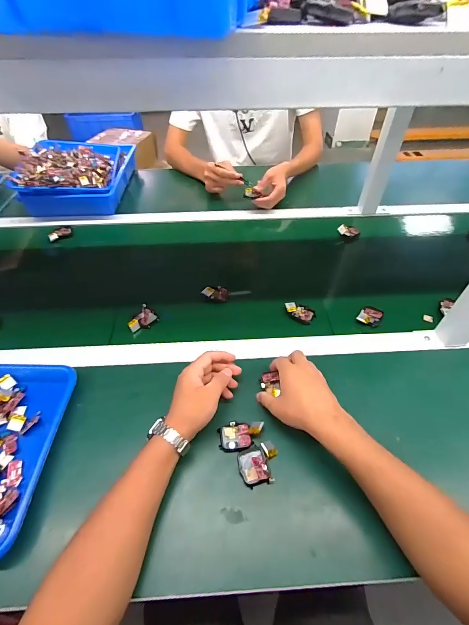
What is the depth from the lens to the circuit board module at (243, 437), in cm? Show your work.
Edge pixels: (217, 430), (262, 430)
Physical size parallel to the image plane ≈ 6.4 cm
Size in the image = 262 − 217 = 45 px
Focal length ≈ 310 px
Distance = focal length × physical size ÷ size in the image = 310 × 6.4 ÷ 45 = 44.1 cm
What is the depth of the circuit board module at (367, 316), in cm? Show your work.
Edge pixels: (358, 312), (381, 320)
Physical size parallel to the image plane ≈ 4.5 cm
Size in the image = √((381 − 358)² + (320 − 312)²) = 24 px
Distance = focal length × physical size ÷ size in the image = 310 × 4.5 ÷ 24 = 58.1 cm
